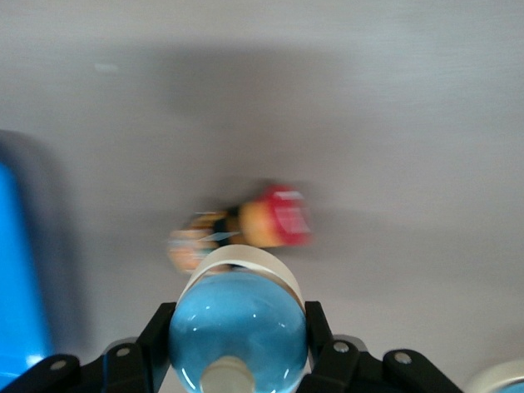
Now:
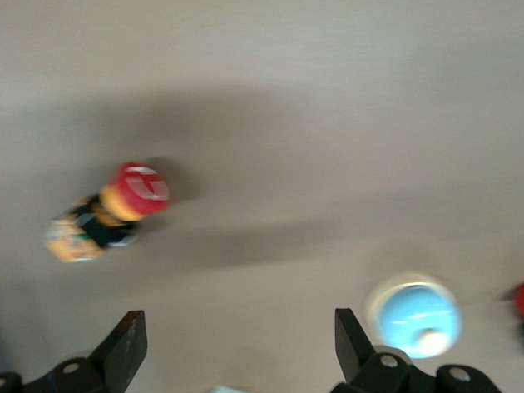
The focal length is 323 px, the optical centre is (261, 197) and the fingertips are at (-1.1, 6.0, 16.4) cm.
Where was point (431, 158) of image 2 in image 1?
out of view
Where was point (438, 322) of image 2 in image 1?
out of view
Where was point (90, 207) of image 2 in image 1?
[225, 225]
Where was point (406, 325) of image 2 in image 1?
out of view
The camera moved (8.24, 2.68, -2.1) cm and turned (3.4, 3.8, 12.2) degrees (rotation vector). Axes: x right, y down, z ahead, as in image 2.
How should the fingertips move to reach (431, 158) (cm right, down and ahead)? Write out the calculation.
Match in image 1: out of view, so can't triangulate
Depth ≈ 22.8 cm
Right of the camera = (x - centre x) * depth / focal length = (431 - 261) * 22.8 / 323 = 12.0 cm
Down from the camera = (y - centre y) * depth / focal length = (158 - 197) * 22.8 / 323 = -2.8 cm
From the fingertips = (right, down, depth) - fingertips = (12.0, -2.8, 22.8) - (-1.1, 6.0, 16.4) = (13.1, -8.8, 6.4) cm
If I closed now, would that point be between the fingertips? no
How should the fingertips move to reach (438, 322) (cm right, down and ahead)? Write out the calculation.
Match in image 1: out of view, so can't triangulate
Depth ≈ 23.3 cm
Right of the camera ≈ 13.0 cm
Down from the camera ≈ 9.1 cm
From the fingertips = (right, down, depth) - fingertips = (13.0, 9.1, 23.3) - (-1.1, 6.0, 16.4) = (14.1, 3.1, 6.9) cm
If I closed now, would that point be between the fingertips? no
